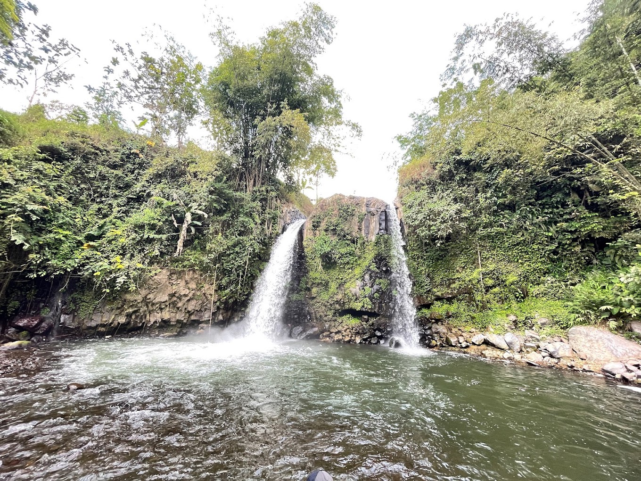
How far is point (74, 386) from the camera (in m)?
4.21
